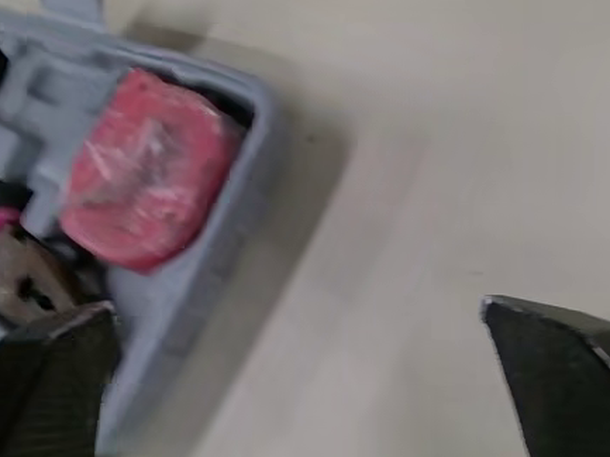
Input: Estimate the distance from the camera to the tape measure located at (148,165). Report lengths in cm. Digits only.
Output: 16.3
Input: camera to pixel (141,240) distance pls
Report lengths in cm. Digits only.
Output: 15.4
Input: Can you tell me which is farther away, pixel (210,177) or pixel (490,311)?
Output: pixel (210,177)
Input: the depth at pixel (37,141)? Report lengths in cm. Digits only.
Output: 20.3
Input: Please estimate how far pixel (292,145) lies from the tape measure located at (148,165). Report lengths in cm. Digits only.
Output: 4.3
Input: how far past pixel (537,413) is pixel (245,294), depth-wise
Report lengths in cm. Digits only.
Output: 6.9
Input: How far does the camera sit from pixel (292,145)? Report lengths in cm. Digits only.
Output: 16.1
